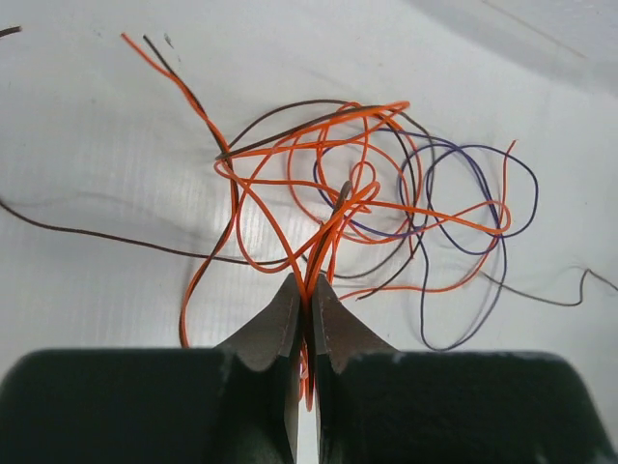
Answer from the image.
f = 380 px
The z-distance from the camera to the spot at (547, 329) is 35.3 centimeters.
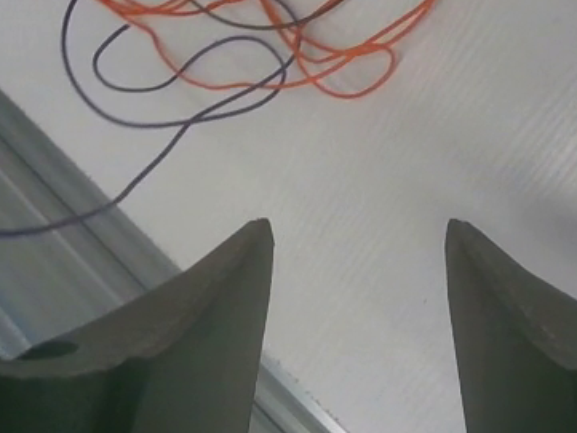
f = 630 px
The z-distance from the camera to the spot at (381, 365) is 27.0 centimeters.
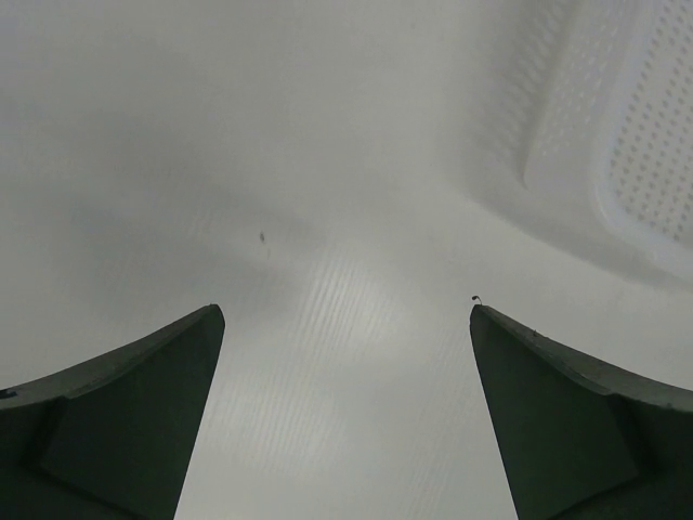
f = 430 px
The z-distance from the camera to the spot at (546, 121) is 31.6 centimeters.
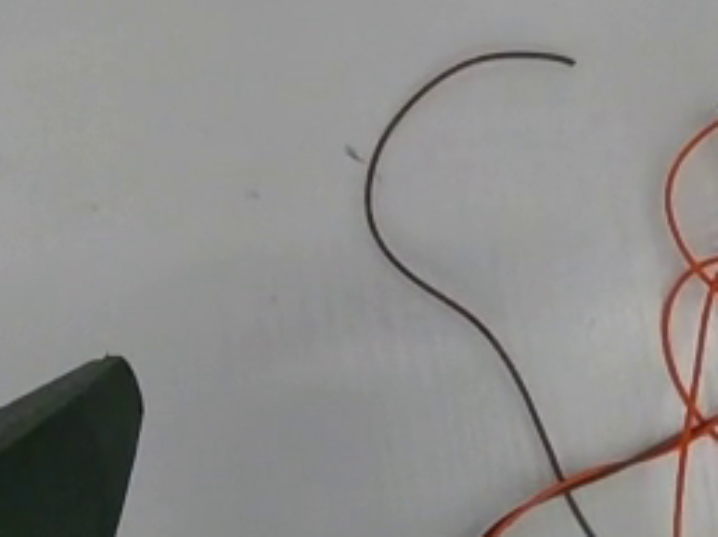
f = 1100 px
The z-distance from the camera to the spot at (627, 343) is 31.7 centimeters.
